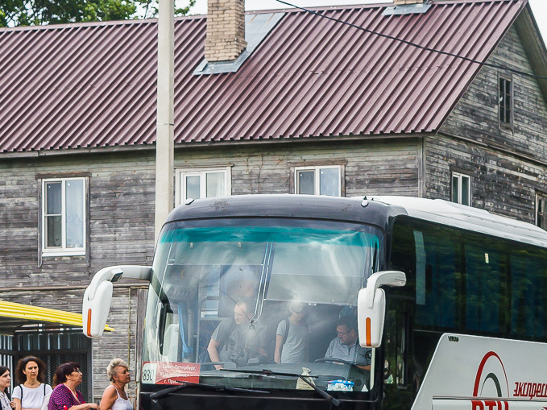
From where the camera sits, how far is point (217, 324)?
14.7 meters

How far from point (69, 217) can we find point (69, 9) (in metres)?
24.4

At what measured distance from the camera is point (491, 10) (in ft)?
115

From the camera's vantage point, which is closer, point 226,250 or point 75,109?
point 226,250

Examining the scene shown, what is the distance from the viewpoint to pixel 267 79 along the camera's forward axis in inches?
1349

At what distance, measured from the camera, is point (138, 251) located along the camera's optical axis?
3354 centimetres

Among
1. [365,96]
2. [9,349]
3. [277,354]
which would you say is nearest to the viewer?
[277,354]

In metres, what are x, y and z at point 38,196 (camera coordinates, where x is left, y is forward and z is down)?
(5.16, 34.49, -0.19)

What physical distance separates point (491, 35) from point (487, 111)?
5.71 feet

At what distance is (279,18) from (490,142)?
20.2 ft

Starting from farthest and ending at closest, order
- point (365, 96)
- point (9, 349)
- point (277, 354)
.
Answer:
point (365, 96) → point (9, 349) → point (277, 354)

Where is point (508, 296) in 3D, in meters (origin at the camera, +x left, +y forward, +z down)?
(-2.68, 17.49, 1.04)

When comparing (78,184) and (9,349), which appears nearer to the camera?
(9,349)

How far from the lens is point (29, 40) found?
38.8m

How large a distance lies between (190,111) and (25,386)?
1723 cm

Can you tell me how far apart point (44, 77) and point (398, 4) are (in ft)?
27.6

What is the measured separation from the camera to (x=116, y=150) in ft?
110

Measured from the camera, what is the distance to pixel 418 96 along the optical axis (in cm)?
3222

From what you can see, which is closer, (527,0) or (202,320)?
(202,320)

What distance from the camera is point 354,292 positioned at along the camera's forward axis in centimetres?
1457

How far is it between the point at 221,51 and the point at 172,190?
17.3 meters

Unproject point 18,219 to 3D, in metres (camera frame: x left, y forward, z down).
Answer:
(5.60, 34.60, 0.33)

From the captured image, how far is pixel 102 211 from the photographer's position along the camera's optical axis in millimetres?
33972
